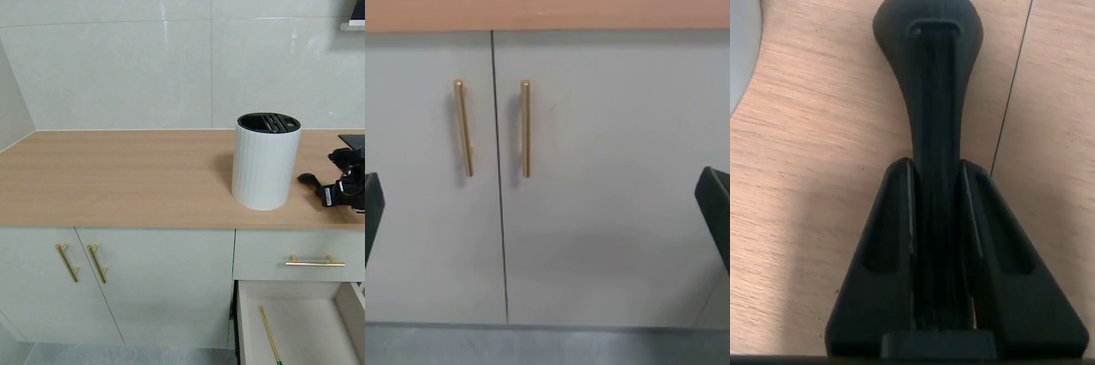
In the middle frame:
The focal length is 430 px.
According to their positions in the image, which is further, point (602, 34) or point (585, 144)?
point (585, 144)

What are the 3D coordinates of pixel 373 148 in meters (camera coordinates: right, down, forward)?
(-0.243, -0.048, 0.574)

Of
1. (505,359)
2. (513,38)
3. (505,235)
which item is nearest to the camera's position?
(513,38)

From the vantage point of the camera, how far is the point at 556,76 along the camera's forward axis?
0.518 metres

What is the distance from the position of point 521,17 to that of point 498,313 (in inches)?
24.03

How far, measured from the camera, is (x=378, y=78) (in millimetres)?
505

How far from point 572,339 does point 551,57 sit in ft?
2.302

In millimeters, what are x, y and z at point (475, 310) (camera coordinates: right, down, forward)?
(-149, 267, 854)

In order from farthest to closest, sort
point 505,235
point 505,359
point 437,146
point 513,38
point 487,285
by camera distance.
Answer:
point 505,359 > point 487,285 > point 505,235 > point 437,146 > point 513,38

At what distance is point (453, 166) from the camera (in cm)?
60.4

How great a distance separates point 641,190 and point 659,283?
0.254 meters

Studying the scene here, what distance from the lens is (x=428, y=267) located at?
75.4cm

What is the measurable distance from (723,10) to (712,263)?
45.6 cm

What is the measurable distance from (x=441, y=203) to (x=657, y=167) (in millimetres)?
329

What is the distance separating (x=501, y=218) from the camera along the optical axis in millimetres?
681

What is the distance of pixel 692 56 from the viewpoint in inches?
20.12

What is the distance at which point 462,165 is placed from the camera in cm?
60.3

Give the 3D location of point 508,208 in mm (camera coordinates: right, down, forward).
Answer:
(-62, 42, 665)

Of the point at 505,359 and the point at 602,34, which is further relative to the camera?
the point at 505,359

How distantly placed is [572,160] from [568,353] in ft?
1.796

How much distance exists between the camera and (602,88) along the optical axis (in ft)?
1.747

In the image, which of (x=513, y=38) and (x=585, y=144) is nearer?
(x=513, y=38)

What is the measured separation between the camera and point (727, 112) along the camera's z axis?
1.856ft
